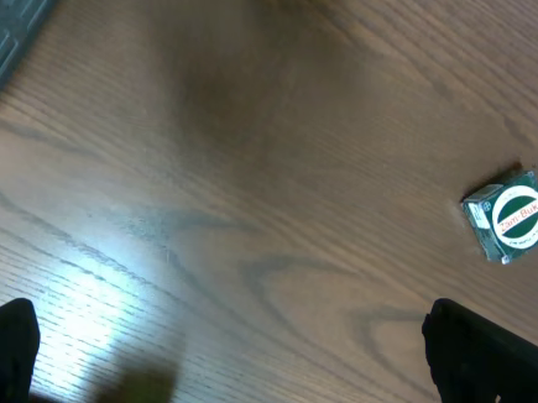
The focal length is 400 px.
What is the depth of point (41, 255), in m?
0.32
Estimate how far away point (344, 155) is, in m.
0.35
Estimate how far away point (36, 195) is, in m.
0.31
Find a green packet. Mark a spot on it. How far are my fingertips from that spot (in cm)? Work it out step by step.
Where the fingertips would meet: at (224, 323), depth ≈ 9.5 cm
Green packet: at (506, 209), depth ≈ 35.0 cm
Forward = object depth - fingertip depth = 35.0 - 9.5 = 25.5 cm
Right of the fingertips ≈ 24.6 cm
Down from the fingertips ≈ -0.9 cm
Total distance = sqrt(forward^2 + right^2 + down^2) = sqrt(25.5^2 + 24.6^2 + (-0.9)^2) = 35.4 cm
